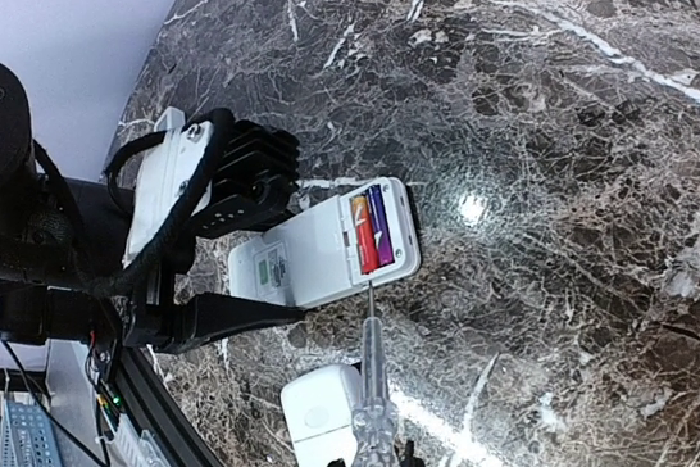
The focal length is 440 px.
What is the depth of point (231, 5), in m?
0.410
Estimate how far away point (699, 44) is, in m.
0.151
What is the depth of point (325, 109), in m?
0.286
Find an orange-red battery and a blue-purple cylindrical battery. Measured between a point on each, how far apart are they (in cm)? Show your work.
Orange-red battery: pixel (368, 259), depth ≈ 22.6 cm
Blue-purple cylindrical battery: pixel (375, 193), depth ≈ 23.0 cm
Difference in the image plane ≈ 3.5 cm
Depth difference = 23.0 - 22.6 = 0.4 cm
Distance = √(difference in the image plane² + depth difference²) = √(3.5² + 0.4²) = 3.5 cm
